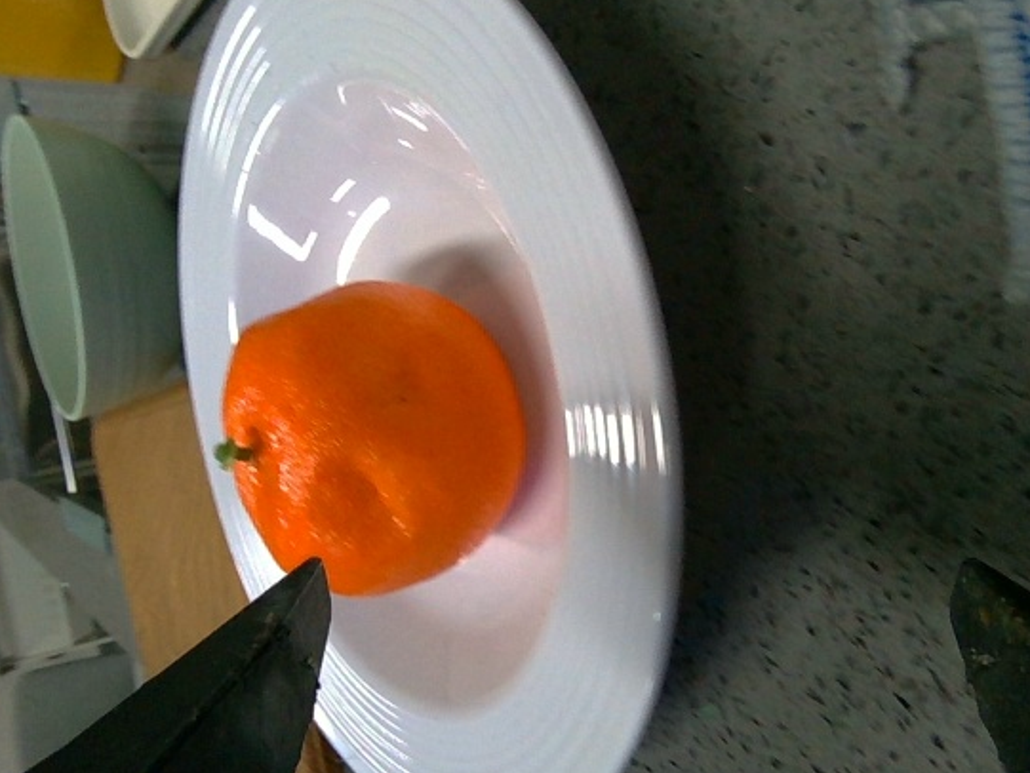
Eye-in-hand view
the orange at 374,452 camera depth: 0.148 m.
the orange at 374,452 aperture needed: 0.065 m.
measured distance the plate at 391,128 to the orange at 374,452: 0.081 m.
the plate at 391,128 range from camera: 0.179 m.
